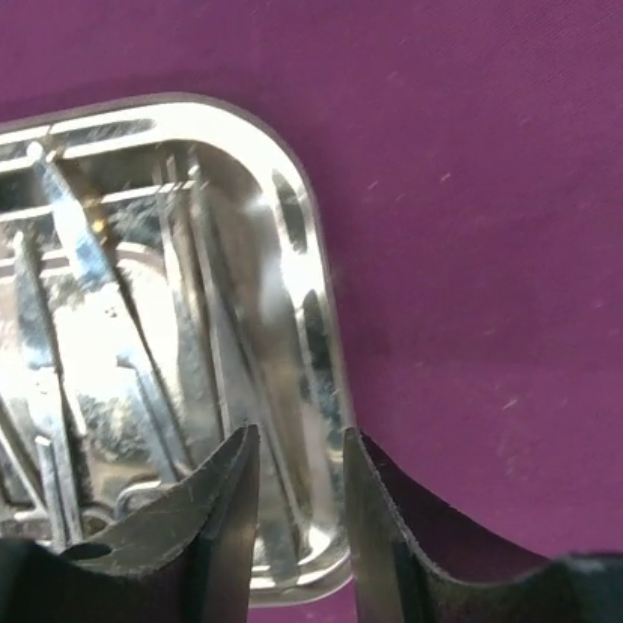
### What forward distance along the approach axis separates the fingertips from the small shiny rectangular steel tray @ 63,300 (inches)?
1.7 in

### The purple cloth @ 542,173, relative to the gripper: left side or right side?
Right

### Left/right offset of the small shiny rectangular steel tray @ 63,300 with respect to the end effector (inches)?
2.7 in to the left

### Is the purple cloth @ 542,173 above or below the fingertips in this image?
Above

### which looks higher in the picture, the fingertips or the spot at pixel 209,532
The fingertips

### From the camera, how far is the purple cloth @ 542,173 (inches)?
5.8 in

